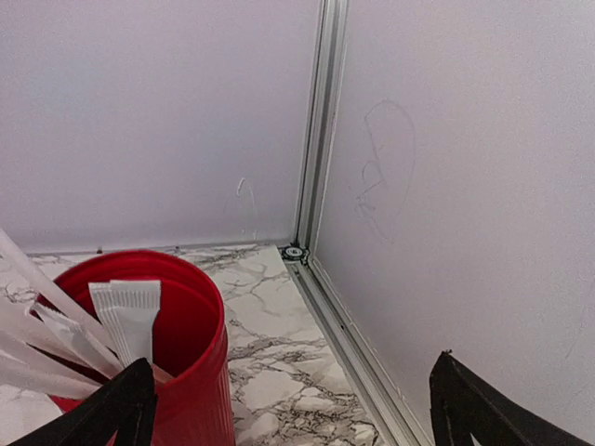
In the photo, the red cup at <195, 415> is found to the left of the gripper.
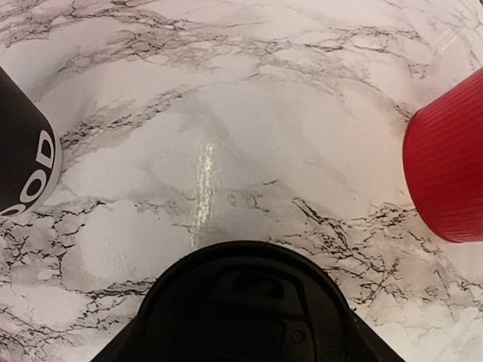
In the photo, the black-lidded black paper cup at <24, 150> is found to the left of the gripper.
